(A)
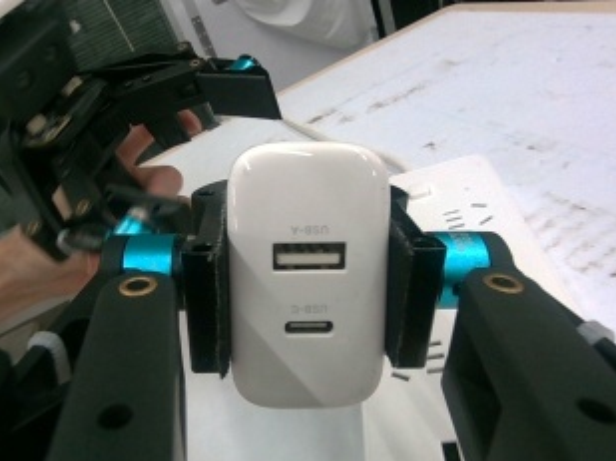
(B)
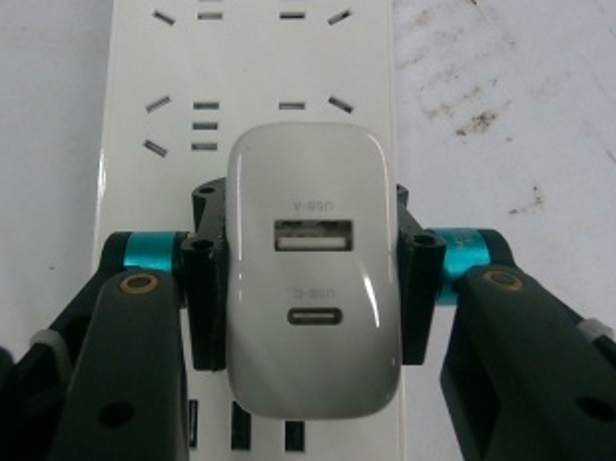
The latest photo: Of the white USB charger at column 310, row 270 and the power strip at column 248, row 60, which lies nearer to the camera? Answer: The white USB charger
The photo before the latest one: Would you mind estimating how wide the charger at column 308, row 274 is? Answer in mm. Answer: 33 millimetres
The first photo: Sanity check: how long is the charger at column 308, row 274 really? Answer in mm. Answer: 58 millimetres
